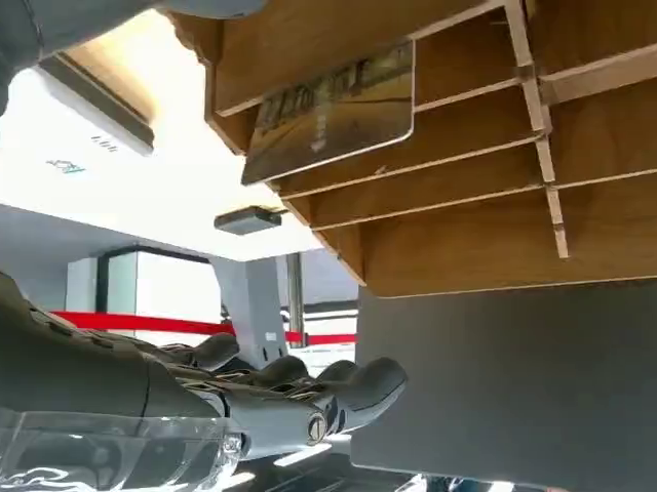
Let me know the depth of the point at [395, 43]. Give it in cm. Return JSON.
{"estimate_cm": 13.0}
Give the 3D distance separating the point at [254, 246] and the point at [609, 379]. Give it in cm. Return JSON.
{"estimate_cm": 51.6}
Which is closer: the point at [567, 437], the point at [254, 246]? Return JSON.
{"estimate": "point at [567, 437]"}
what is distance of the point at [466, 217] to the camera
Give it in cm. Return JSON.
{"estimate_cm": 23.3}
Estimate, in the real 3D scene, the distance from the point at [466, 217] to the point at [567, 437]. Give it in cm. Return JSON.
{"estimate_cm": 14.2}
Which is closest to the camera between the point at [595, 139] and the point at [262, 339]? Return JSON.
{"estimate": "point at [595, 139]"}
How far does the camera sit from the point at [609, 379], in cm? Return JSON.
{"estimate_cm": 26.3}
